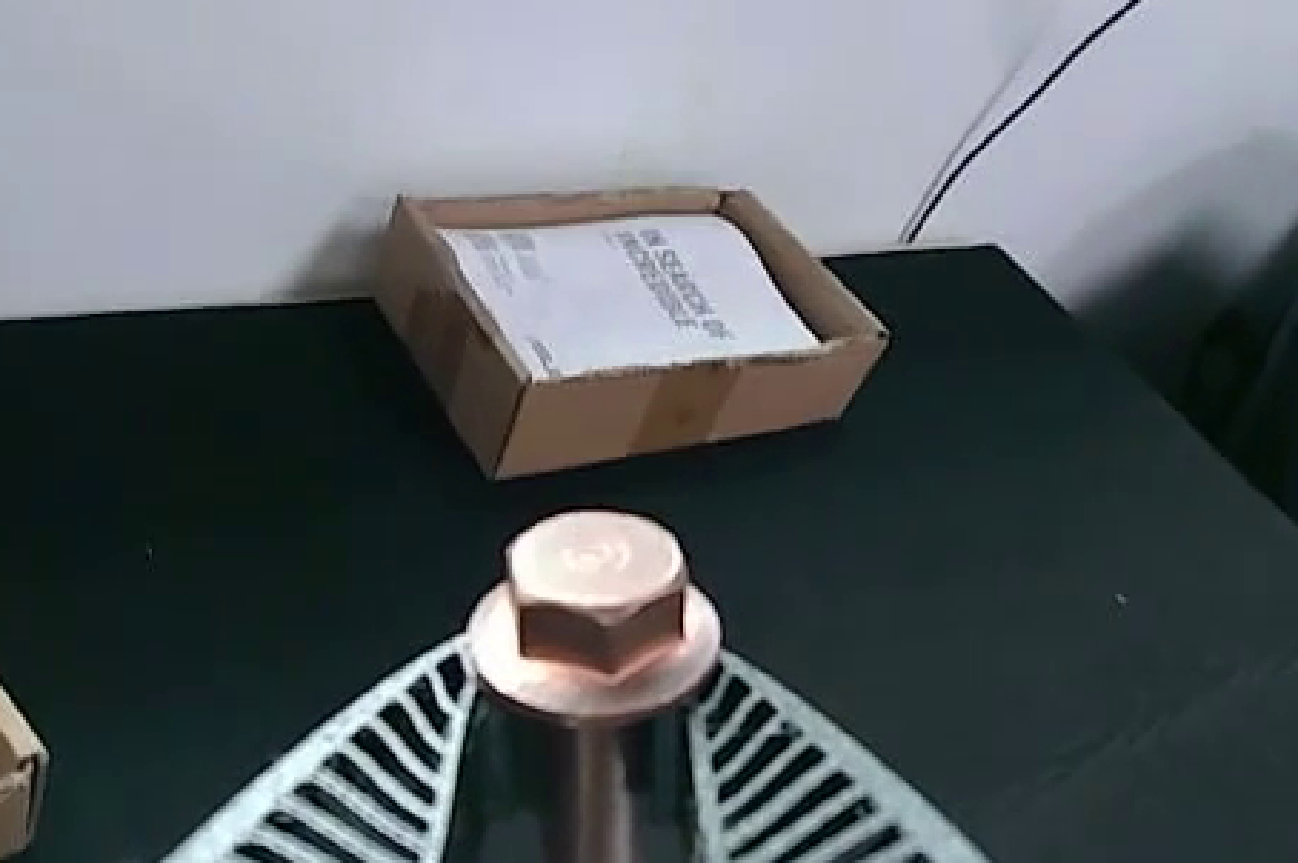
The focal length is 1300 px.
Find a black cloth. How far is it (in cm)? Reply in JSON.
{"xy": [192, 521], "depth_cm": 41.5}
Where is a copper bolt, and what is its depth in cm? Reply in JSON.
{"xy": [593, 641], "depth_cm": 11.2}
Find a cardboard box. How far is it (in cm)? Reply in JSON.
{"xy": [524, 421], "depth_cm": 45.6}
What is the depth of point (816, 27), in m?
0.587
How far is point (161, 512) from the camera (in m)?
0.412
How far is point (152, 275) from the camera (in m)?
0.478
